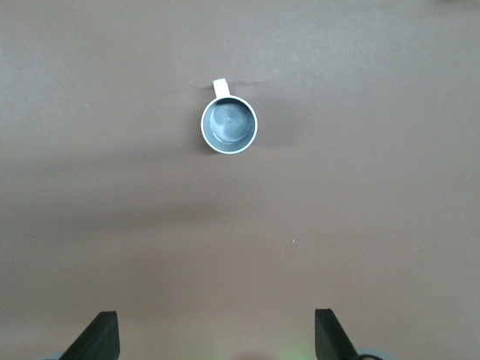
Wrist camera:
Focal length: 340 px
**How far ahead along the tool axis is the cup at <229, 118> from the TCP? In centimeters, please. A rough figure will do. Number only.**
42

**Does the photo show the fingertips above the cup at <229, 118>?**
no

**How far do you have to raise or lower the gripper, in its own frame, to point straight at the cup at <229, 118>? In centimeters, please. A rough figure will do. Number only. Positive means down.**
-14

